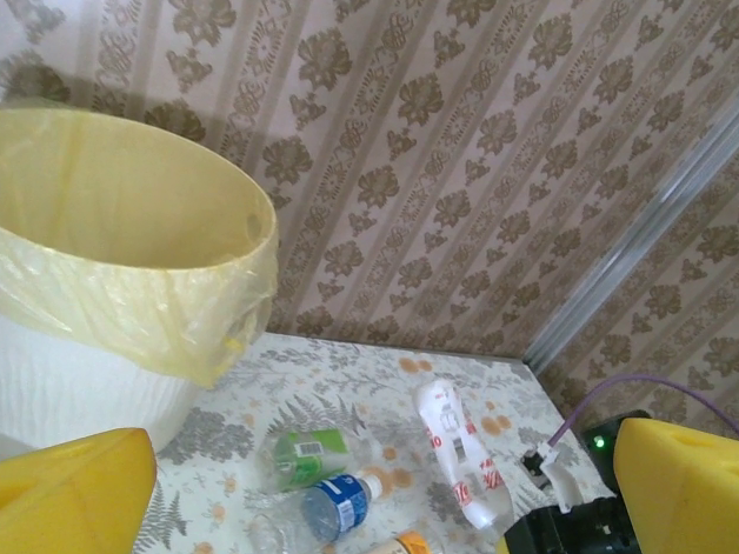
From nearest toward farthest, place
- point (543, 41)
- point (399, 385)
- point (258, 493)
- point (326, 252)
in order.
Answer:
1. point (258, 493)
2. point (543, 41)
3. point (326, 252)
4. point (399, 385)

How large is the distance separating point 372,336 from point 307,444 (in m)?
0.351

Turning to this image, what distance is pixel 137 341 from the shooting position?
0.350 meters

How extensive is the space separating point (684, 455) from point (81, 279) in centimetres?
34.1

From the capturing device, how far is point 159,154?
20.34 inches

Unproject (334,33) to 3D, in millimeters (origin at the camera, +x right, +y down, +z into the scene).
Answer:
(-40, -283, 530)

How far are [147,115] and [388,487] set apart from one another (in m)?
0.561

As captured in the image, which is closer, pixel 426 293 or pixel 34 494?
pixel 34 494

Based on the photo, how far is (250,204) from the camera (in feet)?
1.647

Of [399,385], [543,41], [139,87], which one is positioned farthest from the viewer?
[399,385]

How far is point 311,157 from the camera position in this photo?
619mm

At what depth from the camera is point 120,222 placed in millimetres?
548

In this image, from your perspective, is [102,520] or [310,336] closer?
[102,520]

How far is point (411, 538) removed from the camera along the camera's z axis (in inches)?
20.33

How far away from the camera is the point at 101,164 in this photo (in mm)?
501

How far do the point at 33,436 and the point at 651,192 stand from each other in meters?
1.001

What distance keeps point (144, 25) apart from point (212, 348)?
34.5 cm

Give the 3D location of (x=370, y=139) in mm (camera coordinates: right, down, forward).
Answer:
(1, -188, 627)

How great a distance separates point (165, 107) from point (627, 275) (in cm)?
88.1

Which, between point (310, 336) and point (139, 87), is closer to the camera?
point (139, 87)

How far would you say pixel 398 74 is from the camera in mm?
582

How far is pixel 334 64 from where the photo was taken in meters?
0.552

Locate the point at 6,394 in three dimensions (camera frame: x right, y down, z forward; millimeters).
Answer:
(-316, 102, 396)
